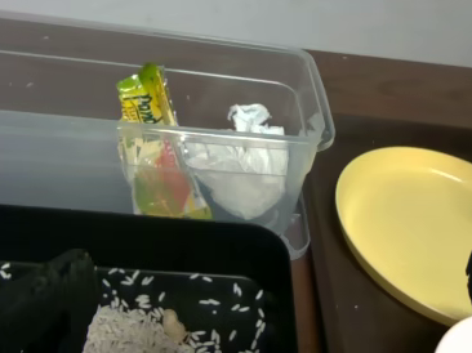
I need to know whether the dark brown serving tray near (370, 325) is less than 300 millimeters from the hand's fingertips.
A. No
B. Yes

B

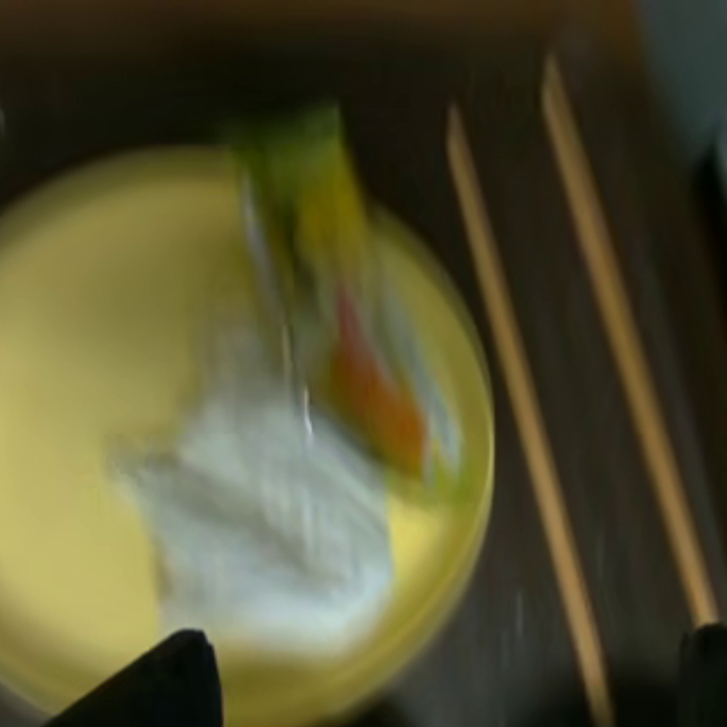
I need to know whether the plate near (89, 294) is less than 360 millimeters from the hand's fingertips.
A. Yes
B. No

A

